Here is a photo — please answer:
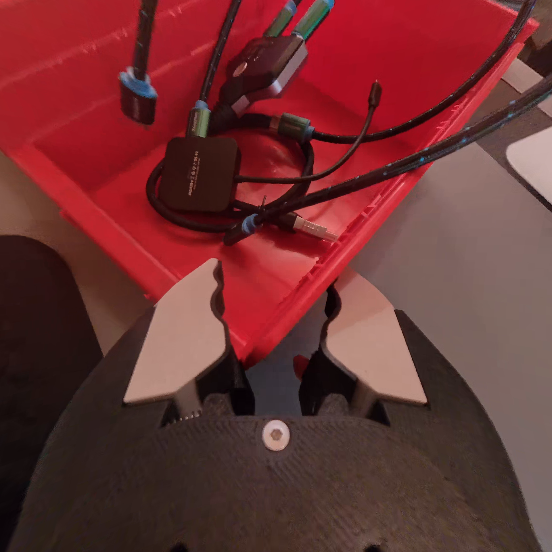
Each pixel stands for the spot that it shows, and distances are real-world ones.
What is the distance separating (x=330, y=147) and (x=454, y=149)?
0.161 meters

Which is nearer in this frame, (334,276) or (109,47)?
(334,276)

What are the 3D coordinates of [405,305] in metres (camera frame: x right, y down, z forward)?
(0.104, 0.023, 0.186)

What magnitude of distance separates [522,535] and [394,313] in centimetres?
5.7

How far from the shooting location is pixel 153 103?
0.150 meters

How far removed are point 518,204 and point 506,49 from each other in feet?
0.536

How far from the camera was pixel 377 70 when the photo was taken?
212 millimetres

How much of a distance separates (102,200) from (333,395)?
22.6 cm

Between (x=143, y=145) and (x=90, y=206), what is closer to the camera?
(x=90, y=206)

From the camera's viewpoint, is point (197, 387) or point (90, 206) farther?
point (90, 206)

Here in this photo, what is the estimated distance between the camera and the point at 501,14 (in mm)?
151

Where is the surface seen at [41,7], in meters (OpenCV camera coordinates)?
(-0.121, -0.139, 0.120)

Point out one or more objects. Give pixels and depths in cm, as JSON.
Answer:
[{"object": "square black HDMI switch", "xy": [200, 176], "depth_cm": 17.7}, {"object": "grey table", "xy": [448, 284], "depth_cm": 19.6}, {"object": "green plug", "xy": [198, 122], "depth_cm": 18.2}, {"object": "red bin", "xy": [98, 227], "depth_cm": 13.0}]

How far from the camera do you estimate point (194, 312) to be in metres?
0.088

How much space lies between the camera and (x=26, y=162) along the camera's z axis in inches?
5.57

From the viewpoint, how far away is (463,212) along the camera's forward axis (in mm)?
226

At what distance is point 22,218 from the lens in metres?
0.187

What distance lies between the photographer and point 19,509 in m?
0.113
